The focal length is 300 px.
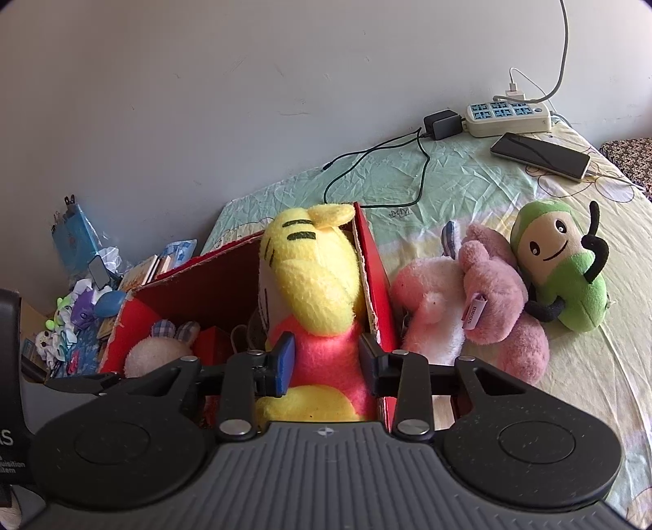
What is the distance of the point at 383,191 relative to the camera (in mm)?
469

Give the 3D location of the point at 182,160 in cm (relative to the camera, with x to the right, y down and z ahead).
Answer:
(-33.3, -23.9, 61.8)

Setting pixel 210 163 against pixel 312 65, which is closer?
pixel 312 65

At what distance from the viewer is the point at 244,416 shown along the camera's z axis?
0.197 ft

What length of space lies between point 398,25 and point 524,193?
372 mm

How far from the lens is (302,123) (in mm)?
567

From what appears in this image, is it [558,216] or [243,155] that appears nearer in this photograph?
[558,216]

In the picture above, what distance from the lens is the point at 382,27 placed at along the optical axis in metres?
0.42

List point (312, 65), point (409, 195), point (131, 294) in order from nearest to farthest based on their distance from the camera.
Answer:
point (131, 294) → point (409, 195) → point (312, 65)

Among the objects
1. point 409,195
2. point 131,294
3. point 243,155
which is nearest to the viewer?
point 131,294

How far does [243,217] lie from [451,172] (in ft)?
1.35

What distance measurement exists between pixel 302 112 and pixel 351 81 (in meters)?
0.12

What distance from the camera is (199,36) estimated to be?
0.42 m

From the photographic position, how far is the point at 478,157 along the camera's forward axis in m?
0.43

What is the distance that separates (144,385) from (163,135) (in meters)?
0.68

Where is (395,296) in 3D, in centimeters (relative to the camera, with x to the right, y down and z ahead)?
(5.6, 2.7, 24.8)

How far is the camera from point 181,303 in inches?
13.02

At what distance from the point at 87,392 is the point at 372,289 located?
0.19 metres

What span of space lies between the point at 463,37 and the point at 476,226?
43.9 centimetres

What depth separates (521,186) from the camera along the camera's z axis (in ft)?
1.15

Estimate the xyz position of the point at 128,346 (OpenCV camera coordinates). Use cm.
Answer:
(-23.0, 9.5, 28.8)

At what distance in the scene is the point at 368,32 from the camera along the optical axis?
43.2 centimetres

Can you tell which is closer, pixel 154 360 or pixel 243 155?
pixel 154 360
